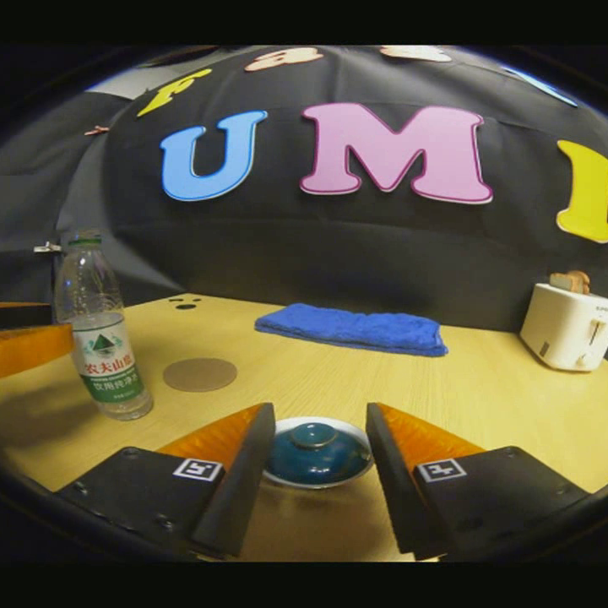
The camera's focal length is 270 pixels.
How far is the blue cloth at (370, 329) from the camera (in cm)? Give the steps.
Real size ≈ 36.0 cm
Opposite edges: (258, 318), (440, 337)
Size in the image = √((440 − 258)² + (337 − 318)²) = 183 px
Depth = focal length × real size ÷ size in the image = 270 × 36.0 ÷ 183 = 53.1 cm
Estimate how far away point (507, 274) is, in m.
0.496
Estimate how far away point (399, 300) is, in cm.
60.3
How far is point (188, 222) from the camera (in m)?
0.642
